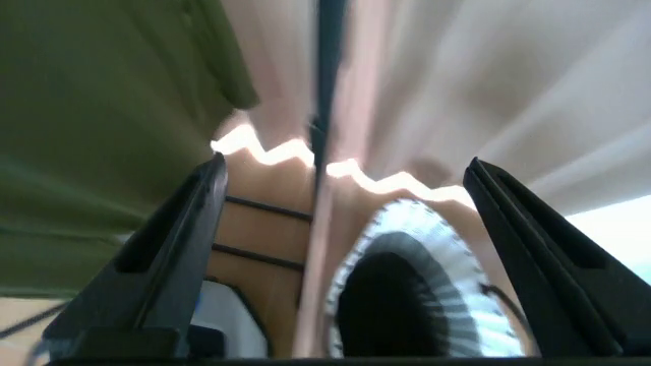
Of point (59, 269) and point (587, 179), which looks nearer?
point (59, 269)

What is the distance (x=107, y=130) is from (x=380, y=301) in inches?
31.29

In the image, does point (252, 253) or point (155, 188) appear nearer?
point (155, 188)

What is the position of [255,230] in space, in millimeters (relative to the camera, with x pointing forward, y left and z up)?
(1019, 203, -147)

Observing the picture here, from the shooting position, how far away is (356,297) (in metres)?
0.928

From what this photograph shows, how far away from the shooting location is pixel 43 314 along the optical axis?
3.285ft

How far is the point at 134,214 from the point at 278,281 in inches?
23.60

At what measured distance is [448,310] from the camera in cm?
82.9

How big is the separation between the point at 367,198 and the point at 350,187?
6.7 cm

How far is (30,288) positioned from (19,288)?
0.037 ft

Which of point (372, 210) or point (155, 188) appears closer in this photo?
point (155, 188)

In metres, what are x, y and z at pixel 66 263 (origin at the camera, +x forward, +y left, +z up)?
(0.385, 0.300, -0.096)

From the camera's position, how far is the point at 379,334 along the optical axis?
0.903m

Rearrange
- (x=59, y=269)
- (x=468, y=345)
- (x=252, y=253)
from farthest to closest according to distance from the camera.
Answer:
(x=252, y=253), (x=468, y=345), (x=59, y=269)

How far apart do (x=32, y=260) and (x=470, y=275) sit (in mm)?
671

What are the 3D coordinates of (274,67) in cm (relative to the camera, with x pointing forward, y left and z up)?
(59.7, 8.6, 20.7)

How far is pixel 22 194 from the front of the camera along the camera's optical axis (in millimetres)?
301

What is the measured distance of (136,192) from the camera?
45.0cm

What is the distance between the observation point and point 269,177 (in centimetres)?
105.4

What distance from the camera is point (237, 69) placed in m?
0.591

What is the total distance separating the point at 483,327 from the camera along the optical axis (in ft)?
2.161

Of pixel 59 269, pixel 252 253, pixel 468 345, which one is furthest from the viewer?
pixel 252 253

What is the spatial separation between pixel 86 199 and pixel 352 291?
2.355ft
